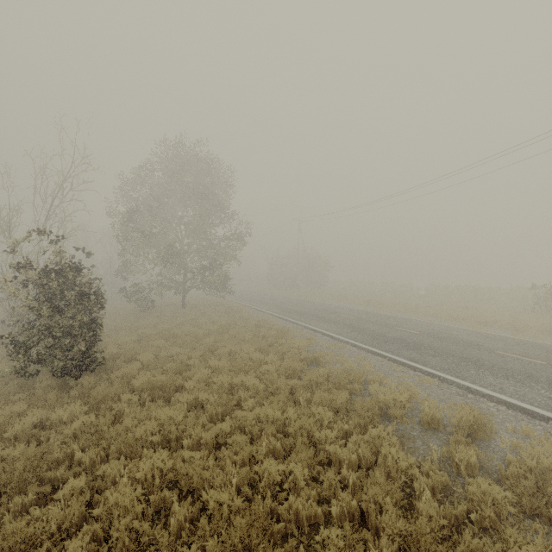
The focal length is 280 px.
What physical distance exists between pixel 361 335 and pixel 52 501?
12.4 m

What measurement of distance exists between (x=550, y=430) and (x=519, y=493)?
315cm

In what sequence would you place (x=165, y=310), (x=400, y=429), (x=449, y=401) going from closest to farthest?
1. (x=400, y=429)
2. (x=449, y=401)
3. (x=165, y=310)

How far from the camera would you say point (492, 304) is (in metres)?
23.6

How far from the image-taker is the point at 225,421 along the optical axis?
6.66 meters

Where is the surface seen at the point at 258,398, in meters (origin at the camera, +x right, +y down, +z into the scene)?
(-0.50, 3.44, 7.78)

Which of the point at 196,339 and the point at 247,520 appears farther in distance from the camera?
the point at 196,339

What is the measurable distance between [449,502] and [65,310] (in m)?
10.7

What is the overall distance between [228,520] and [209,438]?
2.09 m

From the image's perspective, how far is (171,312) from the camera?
73.7 ft

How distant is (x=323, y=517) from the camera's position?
4.24 meters

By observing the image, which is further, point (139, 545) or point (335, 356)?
point (335, 356)

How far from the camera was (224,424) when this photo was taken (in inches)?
247

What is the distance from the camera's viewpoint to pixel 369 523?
3.93 m

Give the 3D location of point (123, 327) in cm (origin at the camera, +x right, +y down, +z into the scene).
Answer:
(-932, 314, 1689)

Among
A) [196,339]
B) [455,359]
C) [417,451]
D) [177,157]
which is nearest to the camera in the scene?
[417,451]

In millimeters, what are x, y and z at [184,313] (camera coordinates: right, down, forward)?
(-7057, 2882, 21203)

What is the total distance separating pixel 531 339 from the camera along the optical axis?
1337 cm

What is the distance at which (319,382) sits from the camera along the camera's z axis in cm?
814

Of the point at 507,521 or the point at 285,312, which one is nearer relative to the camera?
the point at 507,521
